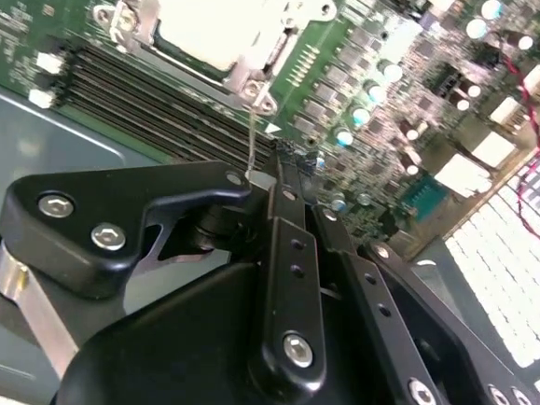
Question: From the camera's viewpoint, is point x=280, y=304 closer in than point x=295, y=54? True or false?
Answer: true

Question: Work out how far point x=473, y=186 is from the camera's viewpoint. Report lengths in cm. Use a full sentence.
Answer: Looking through the camera, point x=473, y=186 is about 19.3cm away.

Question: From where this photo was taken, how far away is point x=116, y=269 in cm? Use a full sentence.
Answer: Measured from the camera, point x=116, y=269 is 6.8cm away.

